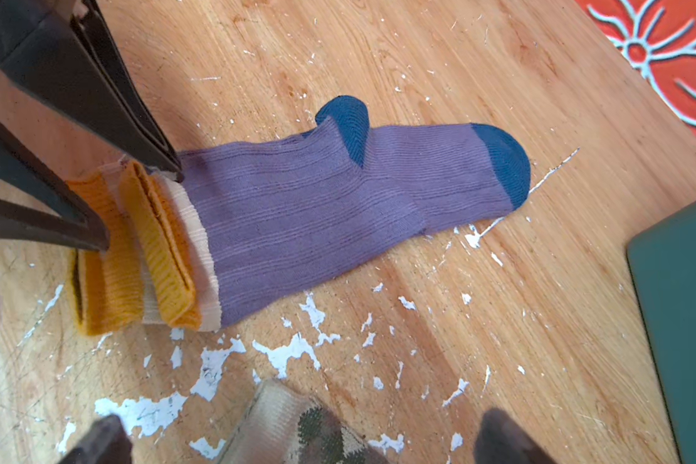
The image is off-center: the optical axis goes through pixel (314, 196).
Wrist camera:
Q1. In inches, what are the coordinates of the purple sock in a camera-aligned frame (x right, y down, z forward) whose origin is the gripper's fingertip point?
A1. (-0.3, -1.6, 6.4)

